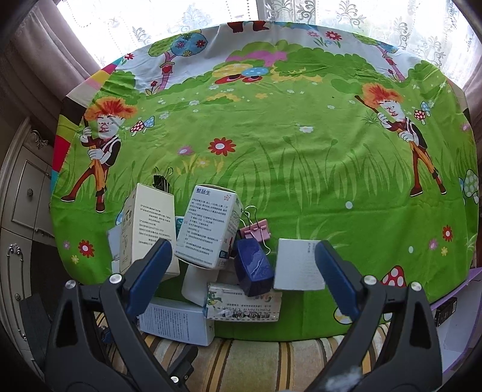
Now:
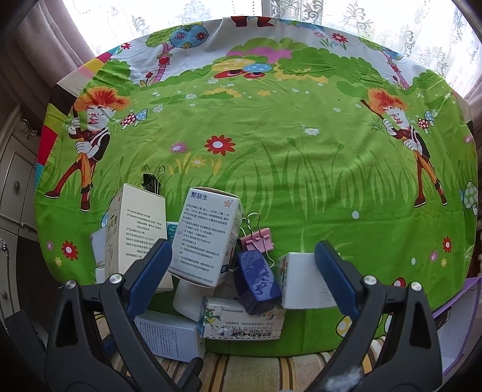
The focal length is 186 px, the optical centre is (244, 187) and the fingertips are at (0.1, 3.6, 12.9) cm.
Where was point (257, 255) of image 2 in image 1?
[253, 243]
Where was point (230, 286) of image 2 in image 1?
[232, 273]
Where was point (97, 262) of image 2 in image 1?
[113, 256]
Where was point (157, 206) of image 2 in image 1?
[166, 202]
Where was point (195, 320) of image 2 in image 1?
[200, 304]
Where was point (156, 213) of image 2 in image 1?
[166, 209]
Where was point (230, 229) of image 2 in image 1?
[228, 219]
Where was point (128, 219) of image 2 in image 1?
[141, 213]
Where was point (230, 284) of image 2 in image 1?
[232, 271]
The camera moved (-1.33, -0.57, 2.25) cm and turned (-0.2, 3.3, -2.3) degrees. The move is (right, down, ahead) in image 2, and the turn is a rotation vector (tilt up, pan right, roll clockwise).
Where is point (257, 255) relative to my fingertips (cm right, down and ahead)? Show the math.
Same point in image 1: (253, 243)
Lens distortion: small
Corrected for the turn = (253, 243) rotated by (0.2, -3.3, 2.3) degrees = (240, 242)
Disparity in x = 240 - 257 = -17 px
Pixels from centre = 240 - 244 = -4 px
Depth = (focal length * move right - pixels from centre * move ahead) / disparity = (186 * (-1.33) - (-4) * 2.25) / (-17) = (-247.38 - (-9)) / (-17) = -238.38 / (-17) = 14.0 cm
Right of the camera ~ 1.0 cm
Down from the camera ~ 5.4 cm
From the fingertips = (right, down, depth) - fingertips = (1.0, 5.4, 14.0) - (0.1, 3.6, 12.9) = (0.9, 1.8, 1.1) cm
If I closed now, would that point be between the fingertips? no
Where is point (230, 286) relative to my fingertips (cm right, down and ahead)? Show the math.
Same point in image 1: (232, 273)
Lens distortion: too large to triangulate
Estimated depth ~ 15.1 cm
Right of the camera ~ -1.3 cm
Down from the camera ~ 8.9 cm
From the fingertips = (right, down, depth) - fingertips = (-1.3, 8.9, 15.1) - (0.1, 3.6, 12.9) = (-1.4, 5.3, 2.2) cm
If I closed now, would that point be between the fingertips? no
